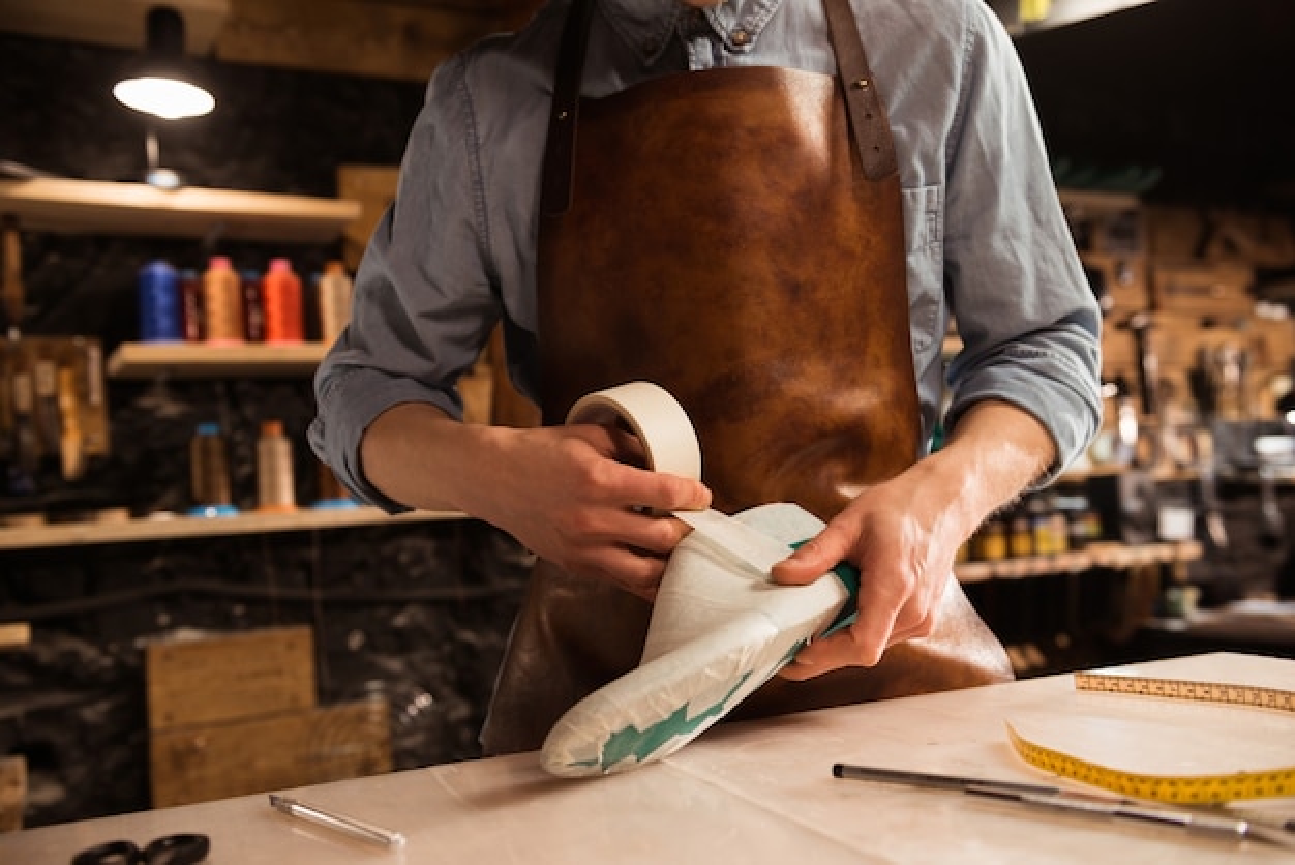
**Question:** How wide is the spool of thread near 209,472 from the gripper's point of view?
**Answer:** 0.06 metres

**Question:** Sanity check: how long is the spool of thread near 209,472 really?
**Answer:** 0.13 metres

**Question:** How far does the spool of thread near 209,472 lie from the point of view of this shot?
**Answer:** 2.49 metres

